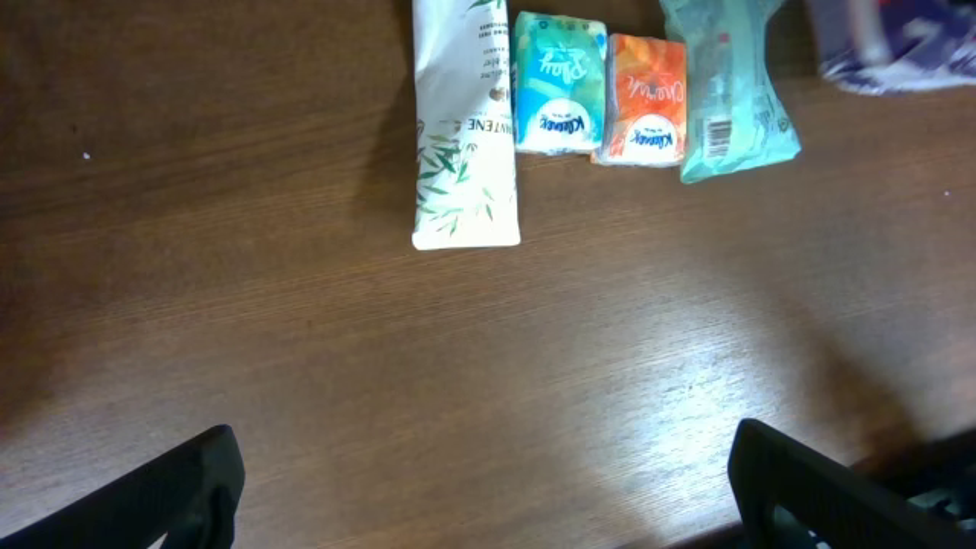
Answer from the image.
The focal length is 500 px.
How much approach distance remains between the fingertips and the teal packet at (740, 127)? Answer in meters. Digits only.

0.246

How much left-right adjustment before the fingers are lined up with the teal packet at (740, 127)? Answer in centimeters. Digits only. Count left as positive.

-15.6

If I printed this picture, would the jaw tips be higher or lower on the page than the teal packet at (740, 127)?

lower

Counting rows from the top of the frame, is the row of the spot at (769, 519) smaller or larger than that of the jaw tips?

larger

